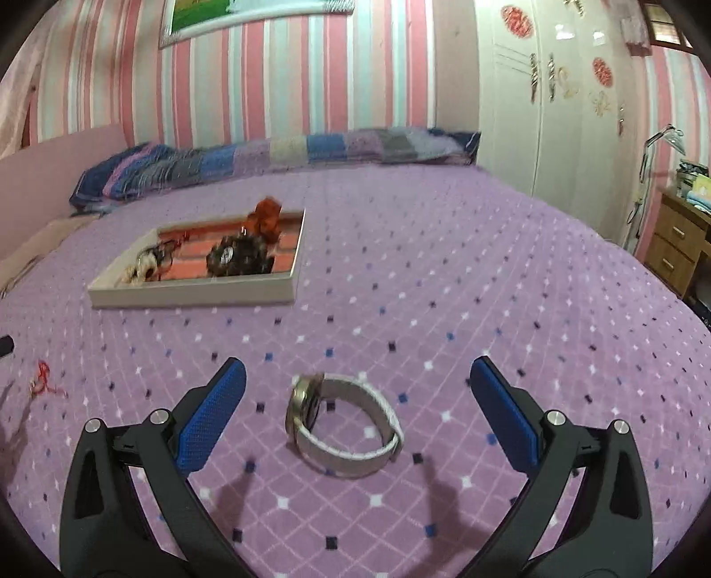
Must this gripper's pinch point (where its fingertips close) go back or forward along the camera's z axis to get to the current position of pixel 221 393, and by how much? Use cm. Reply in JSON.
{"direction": "back", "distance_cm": 4.3}

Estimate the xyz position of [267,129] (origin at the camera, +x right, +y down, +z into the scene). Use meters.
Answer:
(-0.558, -0.988, 1.503)

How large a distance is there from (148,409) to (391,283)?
283 millimetres

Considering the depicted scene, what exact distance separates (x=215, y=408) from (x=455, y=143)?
1.42 meters

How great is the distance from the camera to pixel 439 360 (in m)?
0.21

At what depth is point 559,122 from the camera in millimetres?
1009

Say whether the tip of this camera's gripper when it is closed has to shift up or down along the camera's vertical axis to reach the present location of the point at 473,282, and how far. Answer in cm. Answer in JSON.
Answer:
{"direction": "up", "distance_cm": 3.7}

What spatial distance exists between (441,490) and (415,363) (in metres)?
0.11

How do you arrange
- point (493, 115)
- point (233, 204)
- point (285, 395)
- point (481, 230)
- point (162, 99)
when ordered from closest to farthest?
point (285, 395), point (481, 230), point (233, 204), point (493, 115), point (162, 99)

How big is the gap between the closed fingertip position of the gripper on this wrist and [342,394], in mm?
69

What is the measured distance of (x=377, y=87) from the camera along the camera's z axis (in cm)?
142.4

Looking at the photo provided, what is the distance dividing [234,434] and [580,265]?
0.52 m

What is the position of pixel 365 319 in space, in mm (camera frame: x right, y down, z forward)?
(10, 34, 264)

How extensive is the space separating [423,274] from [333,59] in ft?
5.60

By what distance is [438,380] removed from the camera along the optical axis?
19.3 cm

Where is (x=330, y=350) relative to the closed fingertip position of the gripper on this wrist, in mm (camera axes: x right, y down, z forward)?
(-22, 21, 100)

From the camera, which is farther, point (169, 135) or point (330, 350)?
point (169, 135)

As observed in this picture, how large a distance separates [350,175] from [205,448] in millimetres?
921

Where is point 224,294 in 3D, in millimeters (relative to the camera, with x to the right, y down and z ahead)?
(-144, 13, 281)

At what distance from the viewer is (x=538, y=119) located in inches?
40.10

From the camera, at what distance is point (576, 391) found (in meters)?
0.16

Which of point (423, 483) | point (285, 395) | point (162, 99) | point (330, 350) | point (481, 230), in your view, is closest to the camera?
point (423, 483)

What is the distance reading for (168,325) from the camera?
9.91 inches

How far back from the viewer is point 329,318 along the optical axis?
271mm

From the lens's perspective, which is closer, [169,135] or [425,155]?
[425,155]

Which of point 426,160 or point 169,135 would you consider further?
point 169,135

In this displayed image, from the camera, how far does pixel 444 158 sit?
1130mm
